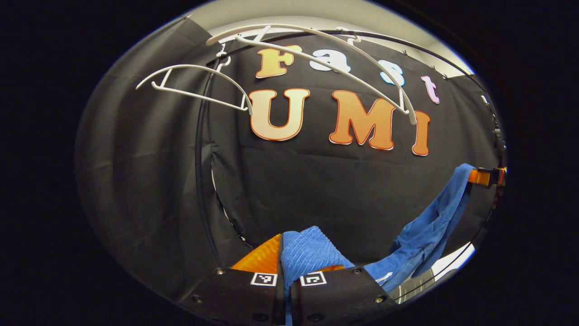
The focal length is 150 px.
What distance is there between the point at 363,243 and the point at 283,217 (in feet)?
1.758

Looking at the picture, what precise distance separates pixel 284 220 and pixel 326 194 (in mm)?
293

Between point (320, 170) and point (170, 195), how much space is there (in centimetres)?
74.4

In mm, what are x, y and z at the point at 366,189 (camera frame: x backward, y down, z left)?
(-647, 141, -392)

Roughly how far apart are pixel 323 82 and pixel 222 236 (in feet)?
3.538

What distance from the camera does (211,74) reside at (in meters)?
0.270

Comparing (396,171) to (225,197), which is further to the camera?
(225,197)

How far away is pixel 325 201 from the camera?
2.295ft

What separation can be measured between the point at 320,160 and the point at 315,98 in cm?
34.5

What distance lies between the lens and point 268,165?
739mm

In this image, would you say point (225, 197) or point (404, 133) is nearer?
point (404, 133)

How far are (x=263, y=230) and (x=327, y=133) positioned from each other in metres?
0.737

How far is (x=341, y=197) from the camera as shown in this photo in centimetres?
67.9

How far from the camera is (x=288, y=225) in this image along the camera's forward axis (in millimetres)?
762

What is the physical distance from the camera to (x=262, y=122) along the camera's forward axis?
700mm

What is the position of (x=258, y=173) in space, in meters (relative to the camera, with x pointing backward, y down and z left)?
(-0.760, 0.053, 0.163)

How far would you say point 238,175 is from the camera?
2.696ft

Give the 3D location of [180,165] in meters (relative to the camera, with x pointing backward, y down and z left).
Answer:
(-0.564, 0.001, 0.533)

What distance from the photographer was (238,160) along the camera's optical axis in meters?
0.812

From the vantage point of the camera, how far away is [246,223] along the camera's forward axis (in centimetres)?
83.9
